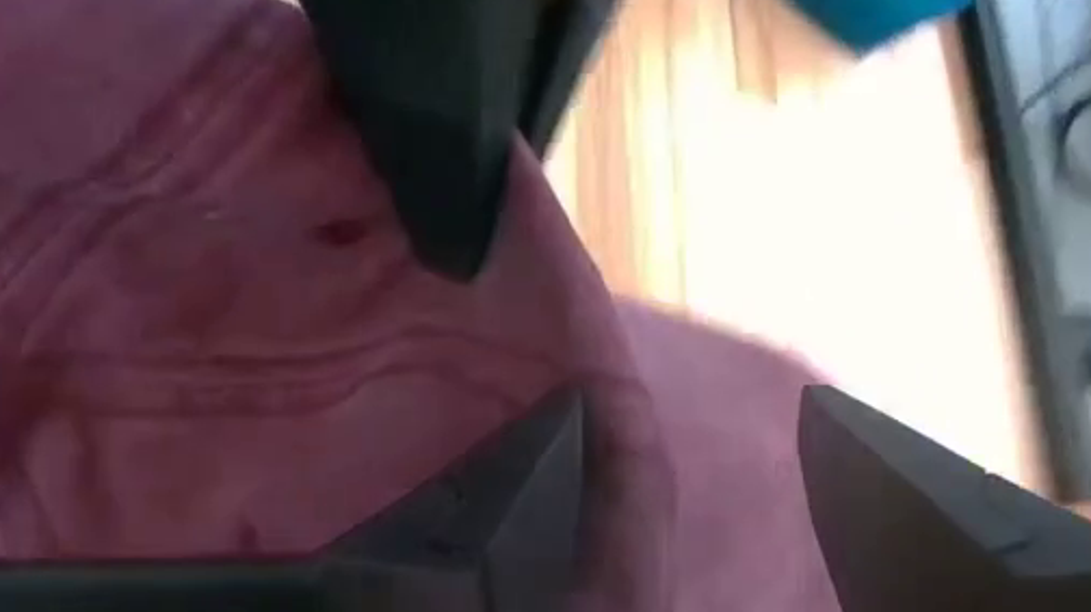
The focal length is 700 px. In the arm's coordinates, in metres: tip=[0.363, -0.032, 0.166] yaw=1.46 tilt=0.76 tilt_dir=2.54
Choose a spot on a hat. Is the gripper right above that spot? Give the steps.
Hat: at (204, 334)
Where the gripper would land: (475, 467)
Error right in the picture: about -0.075 m
Error up in the picture: about 0.016 m
Picture right, in the arm's axes = (cos(yaw), sin(yaw)) = (cos(1.46), sin(1.46)) = (0.111, 0.994)
Picture up, in the arm's axes = (-sin(yaw), cos(yaw)) = (-0.994, 0.111)
Move = error right * picture right + error up * picture up = -0.075 * (0.111, 0.994) + 0.016 * (-0.994, 0.111) = (-0.024, -0.073) m
Goal = tip + move = (0.363, -0.032) + (-0.024, -0.073) = (0.339, -0.105) m
Length of the move = sqrt((-0.024)^2 + (-0.073)^2) = 0.077 m
Lined up (within 0.02 m)? 0.077 >= 0.02, so no
